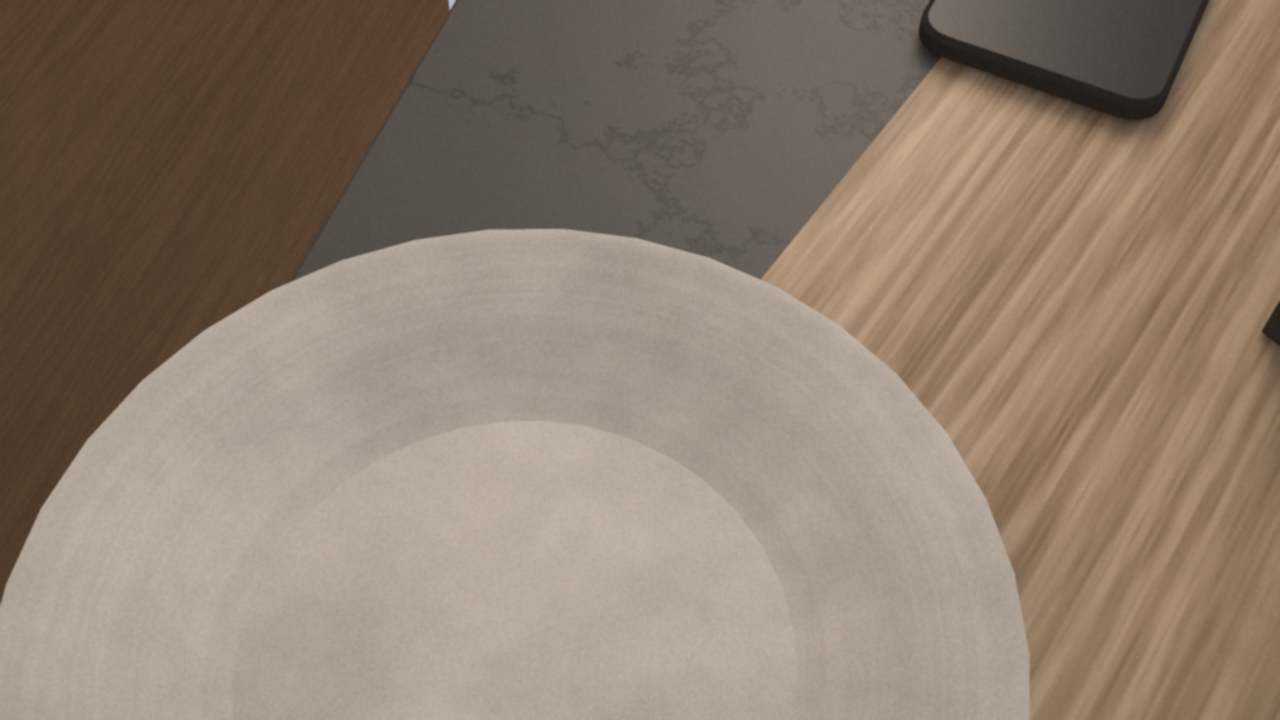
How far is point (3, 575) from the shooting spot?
67.8 cm

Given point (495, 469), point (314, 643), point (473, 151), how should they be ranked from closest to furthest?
point (314, 643)
point (495, 469)
point (473, 151)

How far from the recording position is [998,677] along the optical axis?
30.6 centimetres

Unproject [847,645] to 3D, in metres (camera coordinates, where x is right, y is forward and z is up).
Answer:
(0.046, 0.324, -0.064)

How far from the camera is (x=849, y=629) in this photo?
1.071ft

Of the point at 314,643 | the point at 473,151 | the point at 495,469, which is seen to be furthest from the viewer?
the point at 473,151

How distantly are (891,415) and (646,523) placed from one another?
64mm

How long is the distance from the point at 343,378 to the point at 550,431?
53 millimetres

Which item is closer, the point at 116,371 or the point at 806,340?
the point at 806,340

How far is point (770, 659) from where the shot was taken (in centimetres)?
32.7

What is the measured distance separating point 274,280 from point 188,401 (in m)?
0.55

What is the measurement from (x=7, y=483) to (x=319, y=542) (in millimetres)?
384

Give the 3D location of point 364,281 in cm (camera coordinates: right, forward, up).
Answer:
(-7.0, 36.8, 2.0)

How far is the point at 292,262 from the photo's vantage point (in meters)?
0.90

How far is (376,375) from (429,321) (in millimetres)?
19

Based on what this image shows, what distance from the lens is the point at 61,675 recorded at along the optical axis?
30.9 centimetres

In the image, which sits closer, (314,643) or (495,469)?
(314,643)

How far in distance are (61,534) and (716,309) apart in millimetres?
163

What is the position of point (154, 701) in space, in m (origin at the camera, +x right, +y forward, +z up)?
(-0.105, 0.314, -0.074)

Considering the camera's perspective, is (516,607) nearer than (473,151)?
Yes

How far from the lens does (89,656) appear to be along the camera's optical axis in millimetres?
314

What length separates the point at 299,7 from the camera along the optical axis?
820 mm

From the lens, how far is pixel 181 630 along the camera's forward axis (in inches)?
12.80
